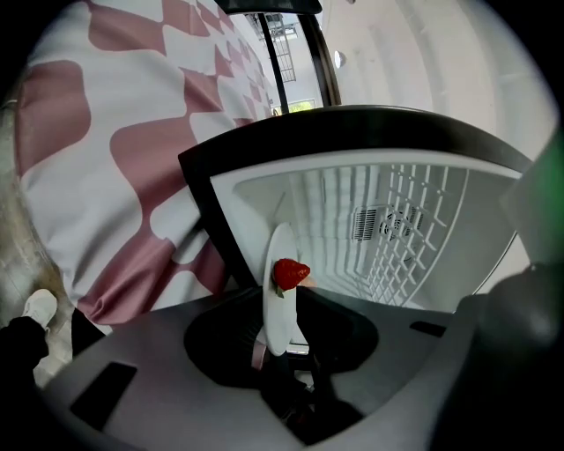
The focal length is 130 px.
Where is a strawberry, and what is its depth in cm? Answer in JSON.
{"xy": [291, 273], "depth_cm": 11.9}
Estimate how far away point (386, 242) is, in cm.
23.5
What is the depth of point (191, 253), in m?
0.102
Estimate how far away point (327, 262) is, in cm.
37.1
